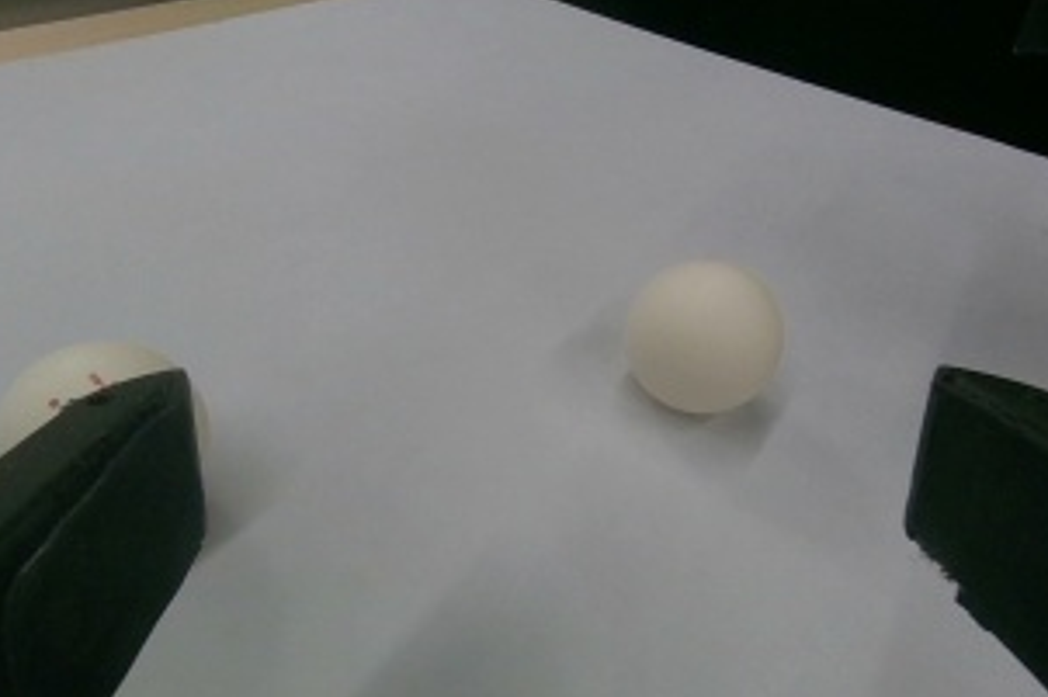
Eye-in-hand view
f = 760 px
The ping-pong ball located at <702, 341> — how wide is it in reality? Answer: 3.8 cm
